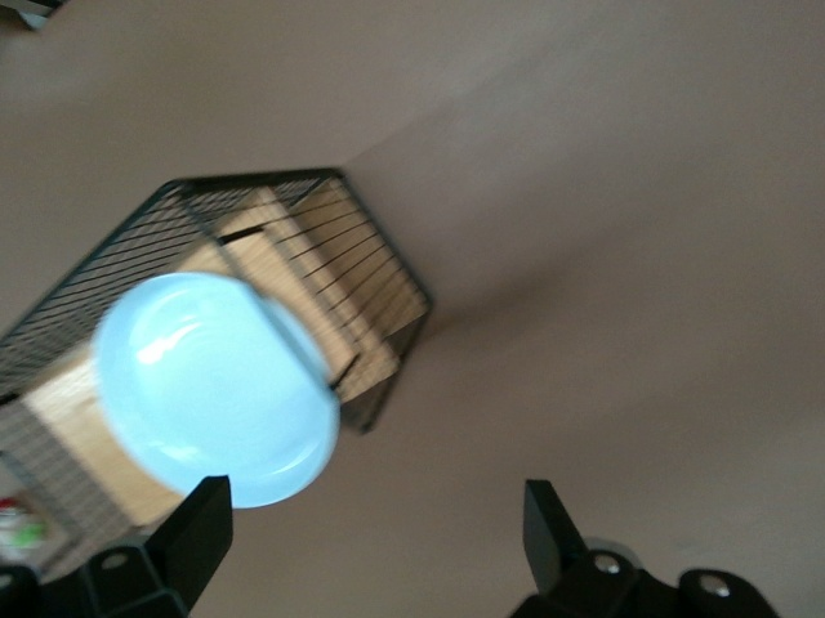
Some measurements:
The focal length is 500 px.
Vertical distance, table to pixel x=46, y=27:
0.0 cm.
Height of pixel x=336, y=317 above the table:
17.1 cm.
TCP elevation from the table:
33.4 cm.
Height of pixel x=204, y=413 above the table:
18.1 cm.
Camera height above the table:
46.8 cm.
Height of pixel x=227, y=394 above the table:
18.0 cm.
